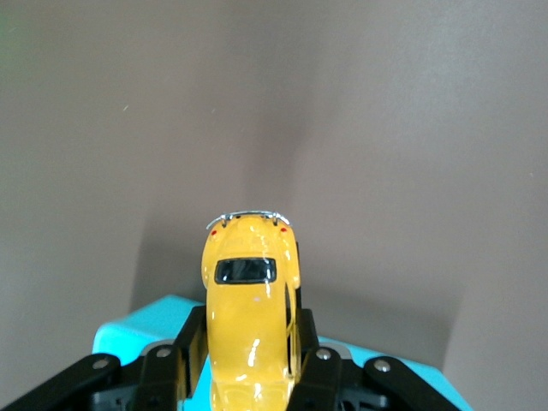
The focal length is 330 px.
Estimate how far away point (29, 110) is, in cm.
35.9
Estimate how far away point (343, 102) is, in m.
0.316
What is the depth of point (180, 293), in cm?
35.3
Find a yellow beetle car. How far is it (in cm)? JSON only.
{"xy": [250, 259], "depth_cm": 13.9}
